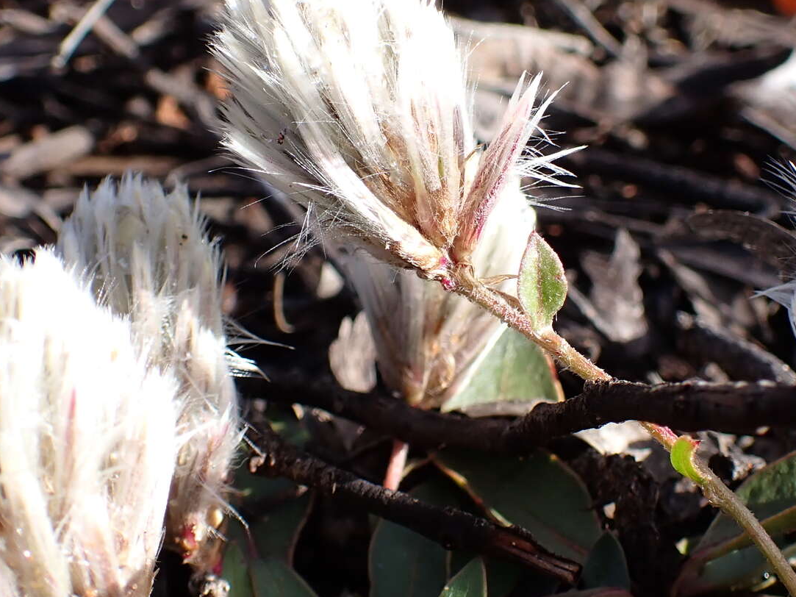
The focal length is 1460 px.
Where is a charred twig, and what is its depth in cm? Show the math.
Location: (405, 508)
Edge pixels: (248, 439), (576, 574)
Span in the image = sqrt((576 - 248)**2 + (574 - 439)**2) = 355 px
Actual span ~ 2.7 cm
Distance = focal length * actual span / span in the image = 1460 * 2.7 / 355 = 11.1 cm
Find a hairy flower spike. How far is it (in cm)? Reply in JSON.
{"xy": [23, 476], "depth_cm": 8.2}
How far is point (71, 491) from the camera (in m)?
0.09
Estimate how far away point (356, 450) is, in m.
0.12
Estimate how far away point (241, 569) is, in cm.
11.4
